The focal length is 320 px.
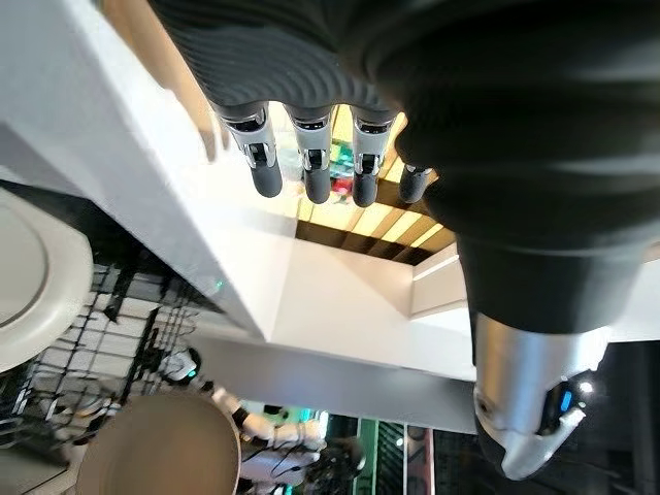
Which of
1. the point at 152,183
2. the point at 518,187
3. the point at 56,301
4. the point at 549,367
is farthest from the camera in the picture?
the point at 56,301

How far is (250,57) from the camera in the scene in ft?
0.229

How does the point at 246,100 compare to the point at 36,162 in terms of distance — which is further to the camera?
the point at 36,162

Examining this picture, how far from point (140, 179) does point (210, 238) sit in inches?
2.54

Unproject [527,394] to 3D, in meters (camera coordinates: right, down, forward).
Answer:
(0.048, 0.033, 0.081)

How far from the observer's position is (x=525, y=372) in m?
0.078

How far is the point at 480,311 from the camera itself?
7.9 centimetres

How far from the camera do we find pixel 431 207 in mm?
72

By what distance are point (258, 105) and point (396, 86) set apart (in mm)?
50

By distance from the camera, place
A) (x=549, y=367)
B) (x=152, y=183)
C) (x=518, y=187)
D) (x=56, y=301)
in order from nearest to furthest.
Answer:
1. (x=518, y=187)
2. (x=549, y=367)
3. (x=152, y=183)
4. (x=56, y=301)

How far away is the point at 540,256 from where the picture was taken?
0.057 metres

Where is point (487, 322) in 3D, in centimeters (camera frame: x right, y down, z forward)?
(3.7, 1.4, 7.8)

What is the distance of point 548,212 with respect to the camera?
0.171 feet

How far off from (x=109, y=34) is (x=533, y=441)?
14.0cm

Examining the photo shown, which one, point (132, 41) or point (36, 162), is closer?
point (132, 41)

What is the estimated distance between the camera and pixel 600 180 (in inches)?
1.92

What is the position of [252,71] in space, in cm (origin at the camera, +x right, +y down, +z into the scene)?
(-1.9, -4.5, 7.5)

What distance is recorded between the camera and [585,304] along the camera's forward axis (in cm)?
6.1

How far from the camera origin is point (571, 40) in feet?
0.138

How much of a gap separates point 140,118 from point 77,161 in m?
0.026

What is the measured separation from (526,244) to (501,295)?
0.052ft
